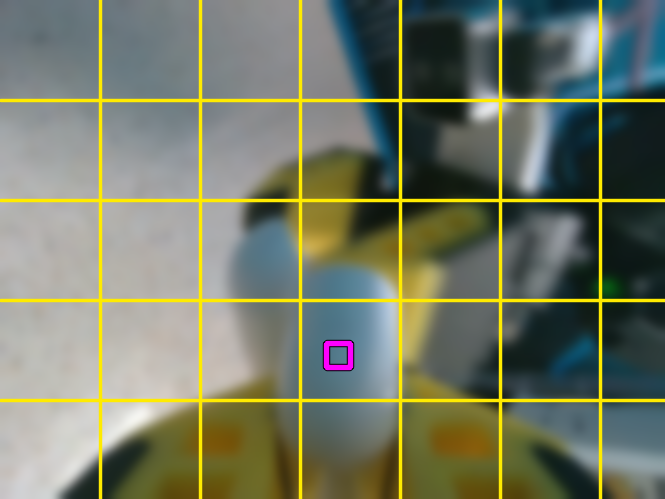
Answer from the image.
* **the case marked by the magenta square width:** 0.02 meters
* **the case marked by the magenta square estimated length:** 0.03 meters
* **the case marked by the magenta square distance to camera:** 0.06 meters
